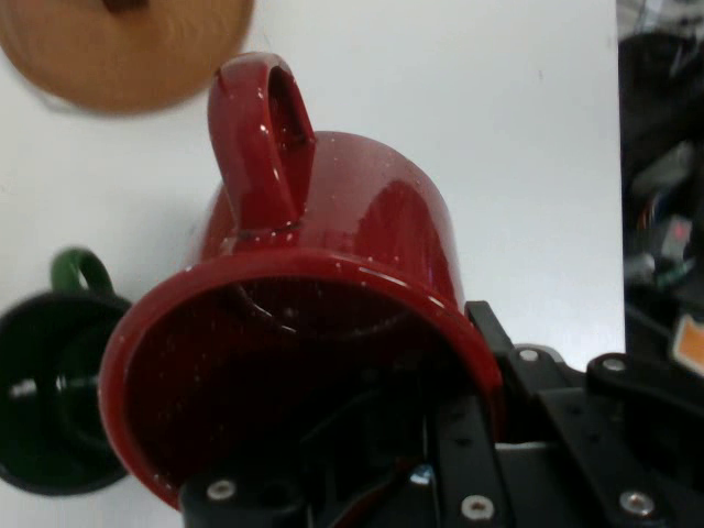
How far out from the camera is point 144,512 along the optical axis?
371 millimetres

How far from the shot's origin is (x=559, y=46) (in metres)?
0.413

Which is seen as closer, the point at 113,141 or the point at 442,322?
the point at 442,322

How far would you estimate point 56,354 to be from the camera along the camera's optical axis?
12.83 inches

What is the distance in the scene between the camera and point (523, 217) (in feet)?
1.313

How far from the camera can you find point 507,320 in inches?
15.43

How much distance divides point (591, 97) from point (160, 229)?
27.1 centimetres

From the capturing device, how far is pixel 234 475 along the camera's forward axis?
0.371 ft

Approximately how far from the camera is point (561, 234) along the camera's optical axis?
1.312 feet

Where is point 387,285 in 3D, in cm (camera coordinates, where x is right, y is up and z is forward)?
(0.7, -0.4, 13.0)

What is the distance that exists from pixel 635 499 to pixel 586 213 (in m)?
0.331

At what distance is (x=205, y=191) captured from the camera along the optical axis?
1.272ft

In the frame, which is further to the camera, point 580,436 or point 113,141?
point 113,141

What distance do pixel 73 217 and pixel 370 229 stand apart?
0.289m

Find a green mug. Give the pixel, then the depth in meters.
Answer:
(48, 385), 0.325 meters

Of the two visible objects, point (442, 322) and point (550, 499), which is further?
point (442, 322)

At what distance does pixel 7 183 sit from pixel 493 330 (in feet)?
1.057

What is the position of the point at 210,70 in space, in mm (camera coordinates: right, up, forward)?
(-81, 110, 382)
